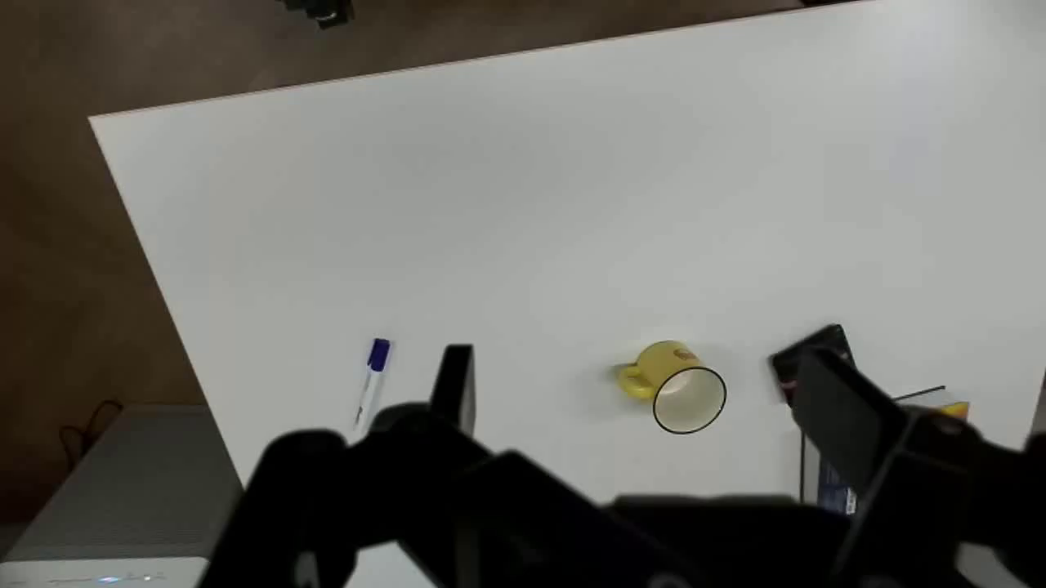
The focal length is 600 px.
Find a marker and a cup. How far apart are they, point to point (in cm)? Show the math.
Marker: at (379, 349), depth: about 71.8 cm
Cup: at (666, 378), depth: about 72.8 cm
Offset in the image plane: about 34.8 cm
Depth offset = 72.8 - 71.8 = 1.0 cm
Distance = sqrt(offset in the image plane^2 + depth offset^2) = sqrt(34.8^2 + 1.0^2) = 34.8 cm
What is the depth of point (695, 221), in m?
0.732
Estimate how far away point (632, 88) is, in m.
0.653
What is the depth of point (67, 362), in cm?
140.7
